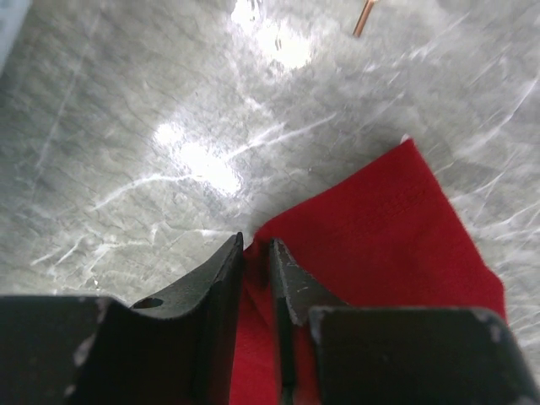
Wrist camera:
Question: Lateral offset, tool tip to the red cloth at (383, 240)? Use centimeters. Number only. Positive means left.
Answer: -5.9

